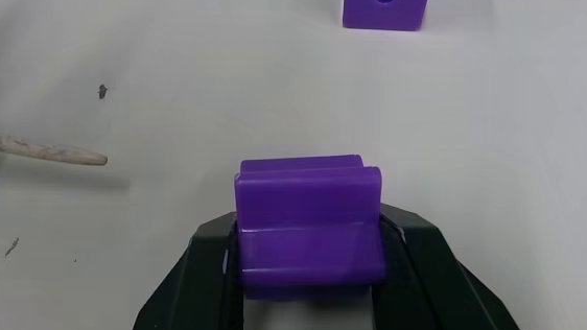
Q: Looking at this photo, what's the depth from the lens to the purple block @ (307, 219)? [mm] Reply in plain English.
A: The purple block @ (307, 219) lies at roughly 84 mm from the camera.
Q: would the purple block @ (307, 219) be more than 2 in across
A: No
